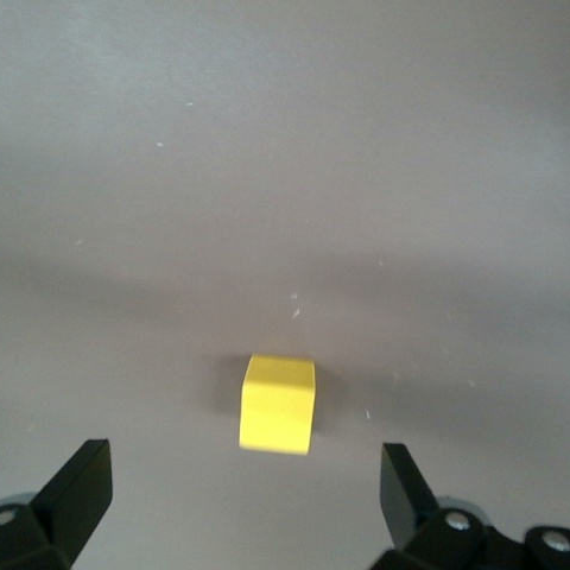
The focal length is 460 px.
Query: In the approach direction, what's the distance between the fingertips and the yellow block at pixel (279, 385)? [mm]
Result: About 150 mm, forward only.
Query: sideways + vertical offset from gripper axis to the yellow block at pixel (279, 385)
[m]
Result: It's 0.011 m to the right and 0.025 m down in the gripper's frame.
